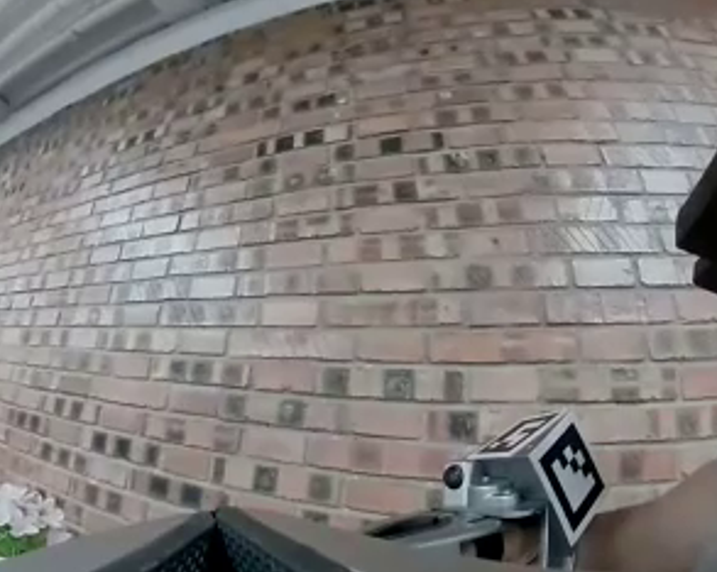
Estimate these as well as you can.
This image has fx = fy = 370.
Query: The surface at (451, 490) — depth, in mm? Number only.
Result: 253
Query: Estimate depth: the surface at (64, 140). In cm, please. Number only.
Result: 113
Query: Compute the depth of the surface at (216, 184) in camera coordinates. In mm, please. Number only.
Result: 847
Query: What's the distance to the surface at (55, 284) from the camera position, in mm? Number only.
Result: 832
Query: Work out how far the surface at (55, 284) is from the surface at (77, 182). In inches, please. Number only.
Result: 16
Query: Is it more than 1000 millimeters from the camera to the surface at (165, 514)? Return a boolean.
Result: false
